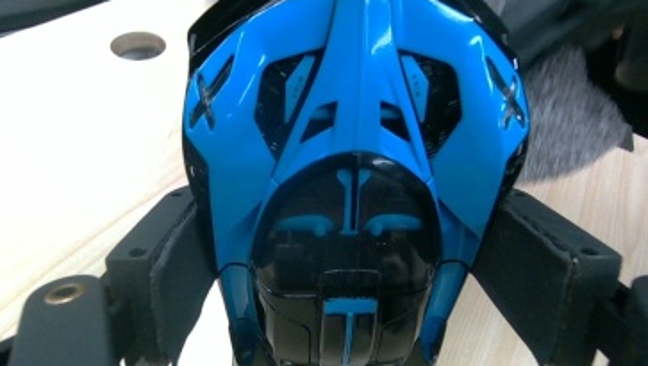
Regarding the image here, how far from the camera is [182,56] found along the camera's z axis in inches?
14.25

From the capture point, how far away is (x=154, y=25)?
0.384 metres

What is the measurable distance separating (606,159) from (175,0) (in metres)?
0.472

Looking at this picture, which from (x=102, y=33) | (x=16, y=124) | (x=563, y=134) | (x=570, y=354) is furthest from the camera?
(x=102, y=33)

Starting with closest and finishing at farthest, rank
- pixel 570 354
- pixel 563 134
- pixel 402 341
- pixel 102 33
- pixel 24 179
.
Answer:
pixel 570 354 < pixel 402 341 < pixel 563 134 < pixel 24 179 < pixel 102 33

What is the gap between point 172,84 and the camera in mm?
334

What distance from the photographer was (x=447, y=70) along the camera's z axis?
66 millimetres

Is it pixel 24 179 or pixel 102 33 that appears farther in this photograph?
pixel 102 33

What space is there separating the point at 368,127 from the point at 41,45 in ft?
1.290

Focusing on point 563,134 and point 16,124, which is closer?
point 563,134

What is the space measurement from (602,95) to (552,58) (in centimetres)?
3.6

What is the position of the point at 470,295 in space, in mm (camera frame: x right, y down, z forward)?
(96, 74, 258)

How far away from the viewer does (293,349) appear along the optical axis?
0.277ft

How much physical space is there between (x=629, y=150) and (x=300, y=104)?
1.482 ft

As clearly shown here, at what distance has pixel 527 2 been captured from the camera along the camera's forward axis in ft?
0.373

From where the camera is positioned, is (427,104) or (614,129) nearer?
(427,104)

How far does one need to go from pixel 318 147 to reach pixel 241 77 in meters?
0.018

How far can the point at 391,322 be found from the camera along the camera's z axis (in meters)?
0.081

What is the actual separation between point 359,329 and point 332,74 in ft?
0.168

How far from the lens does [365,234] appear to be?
0.242 ft

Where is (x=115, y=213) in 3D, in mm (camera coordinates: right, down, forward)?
(-136, 20, 246)

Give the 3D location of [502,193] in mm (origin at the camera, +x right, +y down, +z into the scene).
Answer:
(33, 2, 74)

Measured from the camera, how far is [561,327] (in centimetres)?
6.3
